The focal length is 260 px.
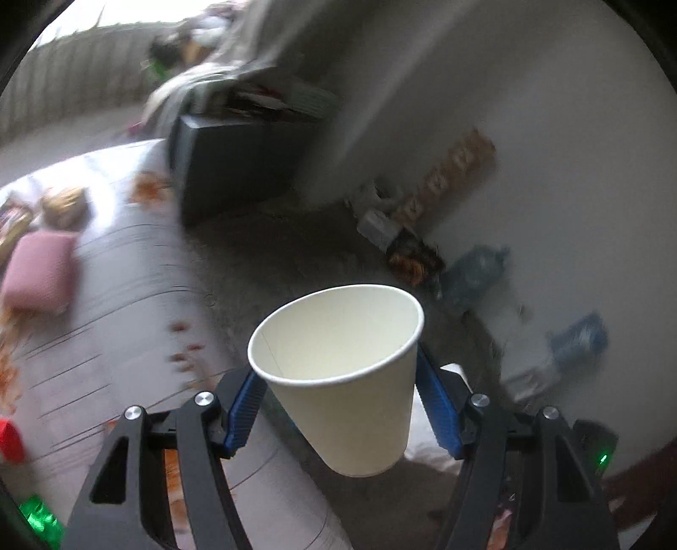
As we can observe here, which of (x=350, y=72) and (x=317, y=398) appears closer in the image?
(x=317, y=398)

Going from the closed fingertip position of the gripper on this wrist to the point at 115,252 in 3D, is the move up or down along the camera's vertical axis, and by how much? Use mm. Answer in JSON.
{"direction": "up", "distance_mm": 70}

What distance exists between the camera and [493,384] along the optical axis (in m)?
1.264

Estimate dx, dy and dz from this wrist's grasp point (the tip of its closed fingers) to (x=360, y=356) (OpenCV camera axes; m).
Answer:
(0.012, 0.003, 0.005)

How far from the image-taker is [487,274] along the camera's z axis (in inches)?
46.68

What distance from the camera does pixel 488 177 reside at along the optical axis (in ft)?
3.770

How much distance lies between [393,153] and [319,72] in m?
0.603

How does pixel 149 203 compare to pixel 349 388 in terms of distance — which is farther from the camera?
pixel 149 203

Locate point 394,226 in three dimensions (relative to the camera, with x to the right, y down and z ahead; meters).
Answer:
(0.289, -0.301, 1.301)

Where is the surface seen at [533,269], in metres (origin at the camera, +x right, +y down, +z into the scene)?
(1.129, -0.088, 1.201)

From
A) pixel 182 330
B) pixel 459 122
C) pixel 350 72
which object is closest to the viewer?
pixel 182 330

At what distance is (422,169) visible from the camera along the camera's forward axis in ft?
4.321

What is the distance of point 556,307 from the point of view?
3.878 ft

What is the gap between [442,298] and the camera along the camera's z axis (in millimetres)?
1358

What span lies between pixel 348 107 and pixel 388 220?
0.616m

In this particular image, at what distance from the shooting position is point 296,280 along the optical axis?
92.9 cm

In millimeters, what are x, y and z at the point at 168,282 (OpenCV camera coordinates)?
(-178, -3, 231)

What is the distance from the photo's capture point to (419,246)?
3.765 feet

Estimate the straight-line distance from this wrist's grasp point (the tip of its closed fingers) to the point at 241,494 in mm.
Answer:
169

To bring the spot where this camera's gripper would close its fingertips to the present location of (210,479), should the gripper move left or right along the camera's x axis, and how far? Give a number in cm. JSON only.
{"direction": "left", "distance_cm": 3.0}

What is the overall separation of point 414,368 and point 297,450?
2.247 ft

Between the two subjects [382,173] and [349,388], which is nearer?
[349,388]

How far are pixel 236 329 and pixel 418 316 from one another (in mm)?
708

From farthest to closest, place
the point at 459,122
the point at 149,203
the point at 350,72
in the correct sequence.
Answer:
the point at 459,122 > the point at 350,72 > the point at 149,203

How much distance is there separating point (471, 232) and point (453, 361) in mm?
721

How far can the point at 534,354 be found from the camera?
1.232 meters

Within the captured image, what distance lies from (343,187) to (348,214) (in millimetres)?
159
